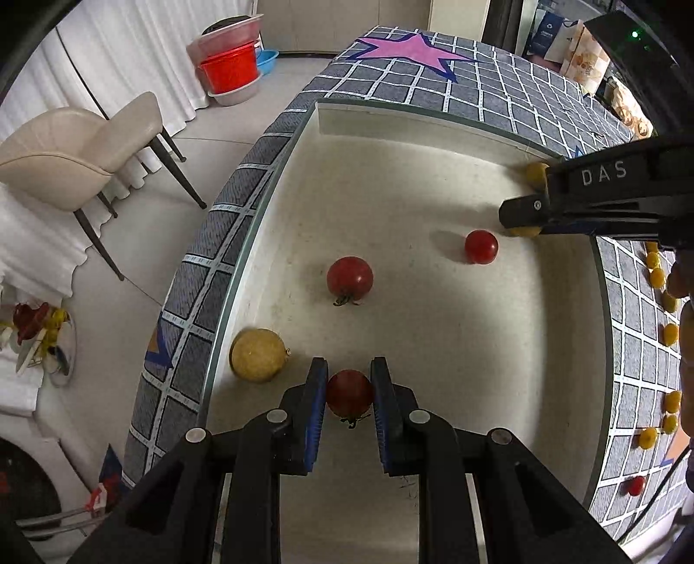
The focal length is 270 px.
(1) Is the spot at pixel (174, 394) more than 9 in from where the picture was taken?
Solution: Nope.
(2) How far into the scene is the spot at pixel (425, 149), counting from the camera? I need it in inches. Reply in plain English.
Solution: The depth is 7.3 in.
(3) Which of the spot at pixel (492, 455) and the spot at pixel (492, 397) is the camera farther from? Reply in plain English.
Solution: The spot at pixel (492, 397) is farther.
